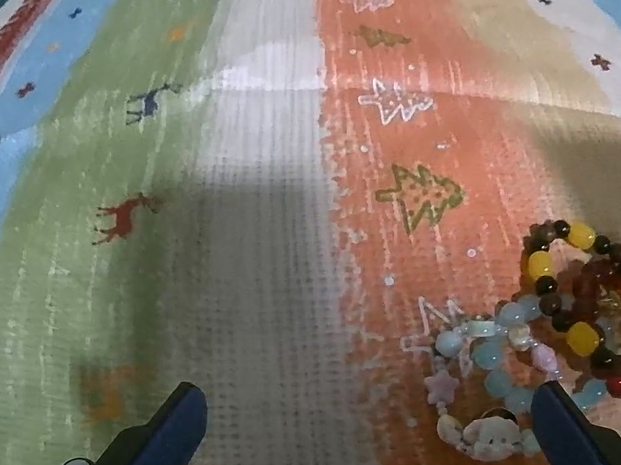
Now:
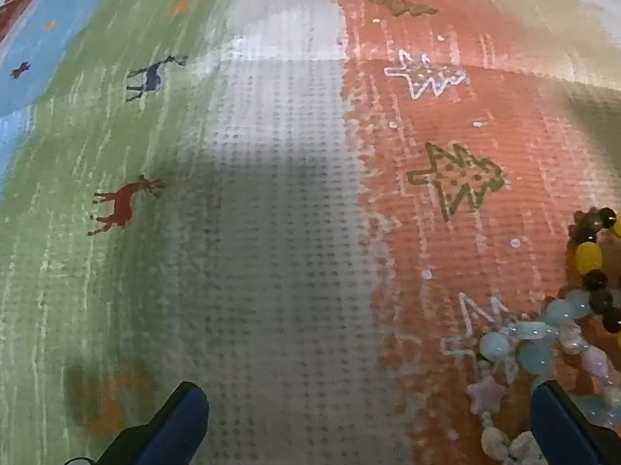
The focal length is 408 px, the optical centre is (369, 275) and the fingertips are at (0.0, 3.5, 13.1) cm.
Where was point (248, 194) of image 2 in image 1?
[235, 211]
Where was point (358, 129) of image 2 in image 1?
[332, 153]
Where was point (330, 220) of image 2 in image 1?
[306, 234]
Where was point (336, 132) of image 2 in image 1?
[313, 156]
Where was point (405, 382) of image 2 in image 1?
[369, 375]
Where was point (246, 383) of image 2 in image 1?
[230, 374]
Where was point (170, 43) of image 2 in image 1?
[167, 70]
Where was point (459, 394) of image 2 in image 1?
[417, 386]
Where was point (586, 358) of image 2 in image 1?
[535, 355]
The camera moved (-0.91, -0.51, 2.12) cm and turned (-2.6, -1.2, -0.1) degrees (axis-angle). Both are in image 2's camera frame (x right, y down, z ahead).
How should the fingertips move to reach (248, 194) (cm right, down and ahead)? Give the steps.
In image 1: (235, 211)
Lens distortion: small
With the camera's turn undone = (235, 211) rotated by (2.6, 1.2, 0.1) degrees = (243, 192)
Shift in x = 243 − 248 = -5 px, too small to triangulate
Depth by eye ≈ 15.5 cm
Right of the camera ≈ -4.8 cm
Down from the camera ≈ -3.2 cm
From the fingertips = (right, down, depth) − fingertips = (-4.8, -3.2, 15.5) − (0.0, 3.5, 13.1) = (-4.8, -6.7, 2.4) cm
If I closed now, would that point be between the fingertips? no
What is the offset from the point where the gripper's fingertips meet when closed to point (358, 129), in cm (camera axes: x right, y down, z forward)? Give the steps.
In image 1: (332, 153)
Lens distortion: small
With the camera's turn undone = (332, 153) rotated by (2.6, 1.2, 0.1) degrees = (340, 133)
Shift in x = 340 − 358 = -18 px
Pixels from centre = 340 − 369 = -29 px
Depth = (focal length × move right − pixels from centre × move ahead) ÷ shift = (408 × (-0.91) − (-29) × 2.12) ÷ (-18) = (-371.28 − (-61.48)) ÷ (-18) = -309.8 ÷ (-18) = 17.2 cm
Right of the camera ≈ -0.5 cm
Down from the camera ≈ -6.4 cm
From the fingertips = (right, down, depth) − fingertips = (-0.5, -6.4, 17.2) − (0.0, 3.5, 13.1) = (-0.5, -9.9, 4.1) cm
If I closed now, would that point be between the fingertips? no
